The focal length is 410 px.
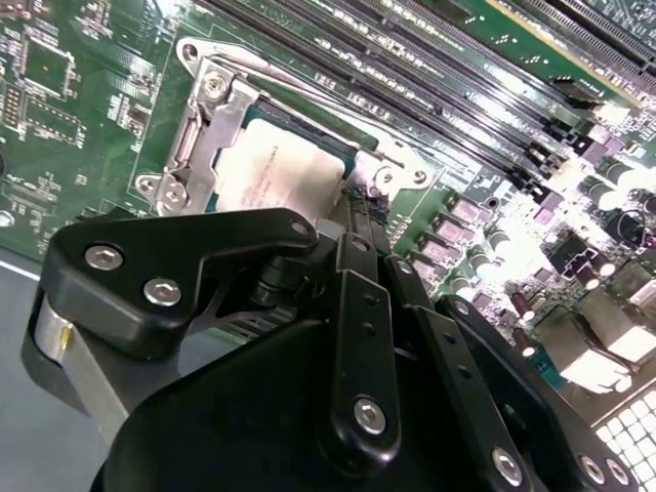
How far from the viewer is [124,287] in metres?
0.068

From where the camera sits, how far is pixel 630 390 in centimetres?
16.4

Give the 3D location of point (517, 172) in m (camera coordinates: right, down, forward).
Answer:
(0.071, -0.026, 0.150)

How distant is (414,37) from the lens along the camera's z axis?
13.2 centimetres

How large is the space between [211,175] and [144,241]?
7.9cm

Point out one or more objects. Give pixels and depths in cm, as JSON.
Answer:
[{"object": "chip", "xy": [272, 169], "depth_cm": 15.1}]

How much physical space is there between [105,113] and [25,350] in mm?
103

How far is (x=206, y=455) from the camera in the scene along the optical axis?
0.053 meters

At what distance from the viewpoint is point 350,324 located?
81 mm

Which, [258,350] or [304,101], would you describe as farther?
[304,101]

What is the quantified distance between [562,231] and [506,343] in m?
0.081

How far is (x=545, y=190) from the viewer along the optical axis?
0.463 ft

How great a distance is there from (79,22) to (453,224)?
0.499ft

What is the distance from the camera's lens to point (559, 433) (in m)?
0.083

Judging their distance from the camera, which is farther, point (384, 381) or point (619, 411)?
point (619, 411)

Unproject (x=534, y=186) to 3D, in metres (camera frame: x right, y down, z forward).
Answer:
(0.074, -0.021, 0.143)

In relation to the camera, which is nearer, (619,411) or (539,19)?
(539,19)

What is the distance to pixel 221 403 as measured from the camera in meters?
0.061
